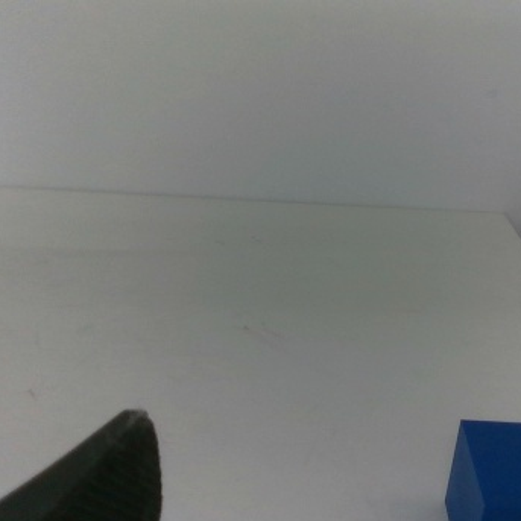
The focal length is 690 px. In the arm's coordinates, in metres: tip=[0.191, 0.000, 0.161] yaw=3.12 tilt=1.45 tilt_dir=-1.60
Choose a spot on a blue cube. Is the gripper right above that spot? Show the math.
Blue cube: pixel (508, 479)
Spot straight below the gripper: below the picture
Gap right in the picture ~ 0.071 m
Gap up in the picture ~ 0.112 m
Picture right, in the arm's axes = (cos(yaw), sin(yaw)) = (cos(3.12), sin(3.12)) = (-1.000, 0.022)
Picture up, in the arm's axes = (-sin(yaw), cos(yaw)) = (-0.022, -1.000)
Move = gap right * picture right + gap up * picture up = 0.071 * (-1.000, 0.022) + 0.112 * (-0.022, -1.000) = (-0.073, -0.110) m
New position = tip + move = (0.191, 0.000) + (-0.073, -0.110) = (0.118, -0.110) m
Distance to move = sqrt((-0.073)**2 + (-0.110)**2) = 0.132 m
Lined up (within 0.02 m)? 0.132 >= 0.02, so no
